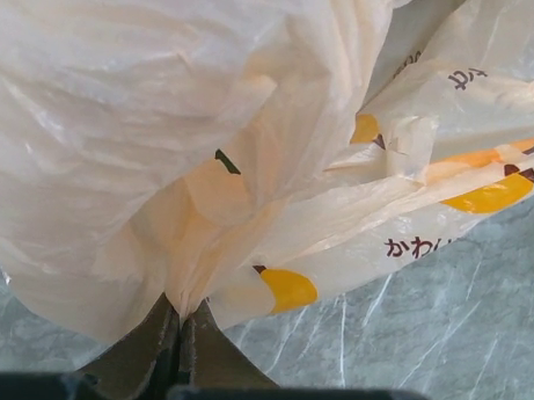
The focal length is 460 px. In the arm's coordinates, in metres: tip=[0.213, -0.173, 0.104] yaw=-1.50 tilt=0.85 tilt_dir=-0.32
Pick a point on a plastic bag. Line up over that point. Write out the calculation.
Plastic bag: pixel (138, 75)
Where the gripper would land: (123, 259)
Error right in the picture ~ -0.018 m (measured in the arm's xy plane; from this camera angle, the point appears right of the landing spot)
Error up in the picture ~ 0.067 m
Picture right, in the arm's axes = (cos(yaw), sin(yaw)) = (cos(-1.50), sin(-1.50)) = (0.071, -0.997)
Picture up, in the arm's axes = (-sin(yaw), cos(yaw)) = (0.997, 0.071)
Move = error right * picture right + error up * picture up = -0.018 * (0.071, -0.997) + 0.067 * (0.997, 0.071) = (0.066, 0.023) m
Goal = tip + move = (0.213, -0.173) + (0.066, 0.023) = (0.279, -0.150) m
Distance to move = sqrt(0.066**2 + 0.023**2) = 0.070 m
Lined up before the move (within 0.02 m)? 0.070 >= 0.02, so no
